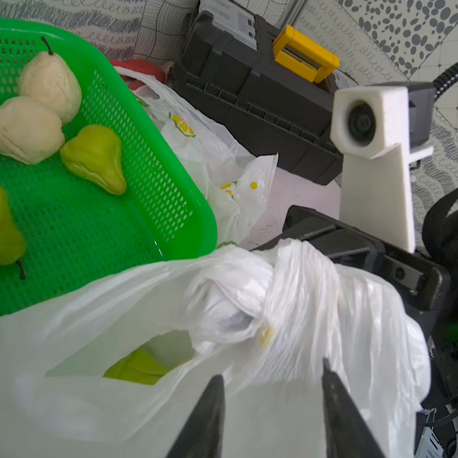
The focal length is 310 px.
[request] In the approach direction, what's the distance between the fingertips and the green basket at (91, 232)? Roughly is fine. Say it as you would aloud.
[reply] Twenty-eight centimetres
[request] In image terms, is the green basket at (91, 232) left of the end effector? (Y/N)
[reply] Y
